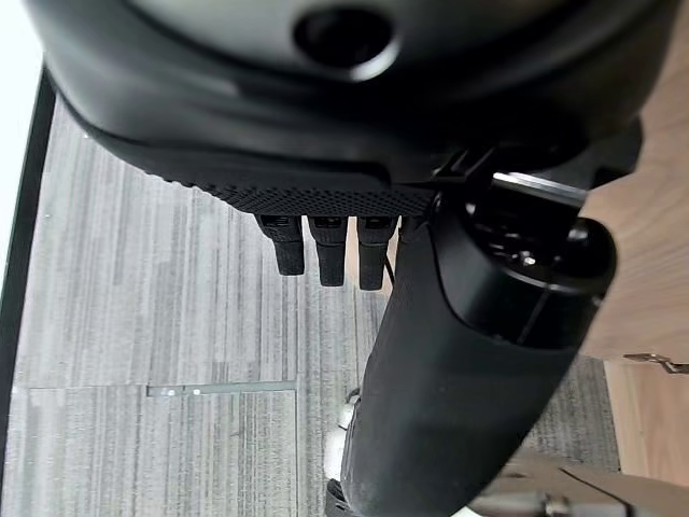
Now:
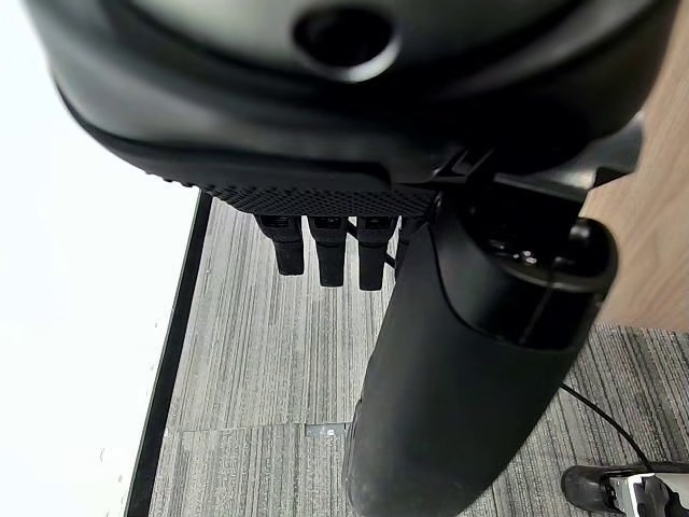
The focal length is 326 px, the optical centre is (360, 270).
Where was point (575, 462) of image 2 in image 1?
hidden
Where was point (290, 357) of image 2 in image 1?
[134, 320]
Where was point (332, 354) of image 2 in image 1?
[176, 320]
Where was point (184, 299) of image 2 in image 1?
[20, 249]
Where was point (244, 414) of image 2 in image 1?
[89, 374]
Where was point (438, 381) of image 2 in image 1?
on the gripper
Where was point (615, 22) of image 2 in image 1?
on the gripper
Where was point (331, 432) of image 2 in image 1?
[171, 393]
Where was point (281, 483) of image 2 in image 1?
[125, 435]
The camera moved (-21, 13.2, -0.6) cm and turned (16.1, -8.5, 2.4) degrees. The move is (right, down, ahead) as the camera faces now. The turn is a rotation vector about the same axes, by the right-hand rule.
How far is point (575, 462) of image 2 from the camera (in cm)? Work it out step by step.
Same point in image 1: hidden, so can't triangulate
Estimated depth: about 47.8 cm
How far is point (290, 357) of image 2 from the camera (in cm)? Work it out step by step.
Same point in image 1: (134, 320)
Lens distortion: small
Corrected for the turn = (134, 320) rotated by (-16.1, 8.5, -2.4) degrees = (188, 420)
Shift in x = 188 - 290 = -102 px
Pixels from centre = 188 - 360 = -172 px
Depth = (focal length * move right - pixels from centre * move ahead) / shift = (326 * (-21) - (-172) * (-0.6)) / (-102) = (-6846 - 103.2) / (-102) = -6949.2 / (-102) = 68.1 cm
